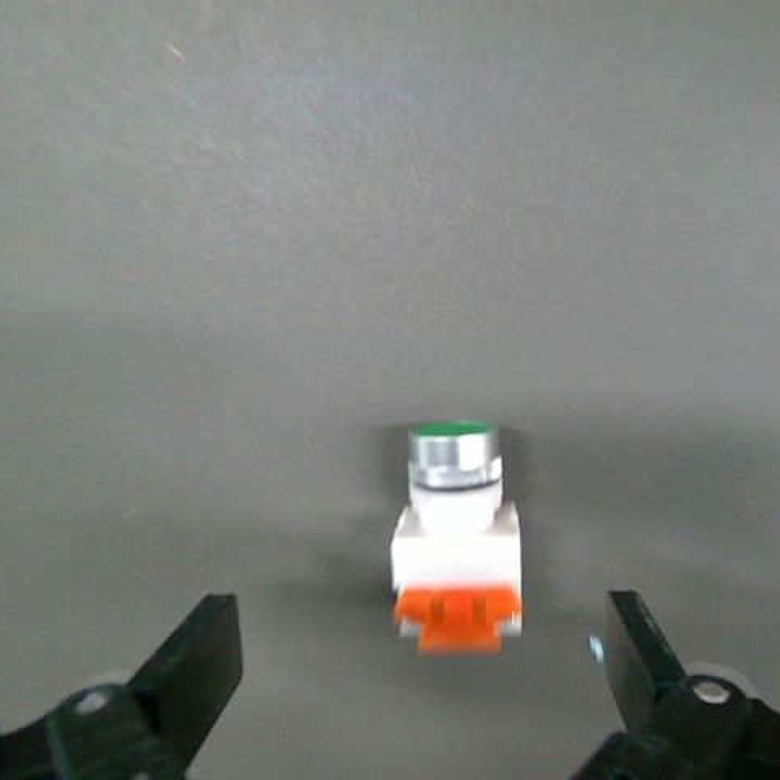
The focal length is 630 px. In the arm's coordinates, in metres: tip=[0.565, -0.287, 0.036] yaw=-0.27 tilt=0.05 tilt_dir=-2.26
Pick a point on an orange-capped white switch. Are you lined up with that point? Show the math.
Orange-capped white switch: pixel (457, 535)
Going straight down, the gripper lands at: (430, 603)
Gap right in the picture ≈ 0.009 m
Gap up in the picture ≈ 0.018 m
Picture right, in the arm's axes = (cos(yaw), sin(yaw)) = (cos(-0.27), sin(-0.27)) = (0.964, -0.267)
Picture up, in the arm's axes = (-sin(yaw), cos(yaw)) = (0.267, 0.964)
Move = gap right × picture right + gap up × picture up = 0.009 × (0.964, -0.267) + 0.018 × (0.267, 0.964) = (0.013, 0.015) m
New position = tip + move = (0.565, -0.287) + (0.013, 0.015) = (0.578, -0.272) m
Length of the move = √(0.013² + 0.015²) = 0.01985 m
Lined up (within 0.02 m)? 0.01985 < 0.02, so yes
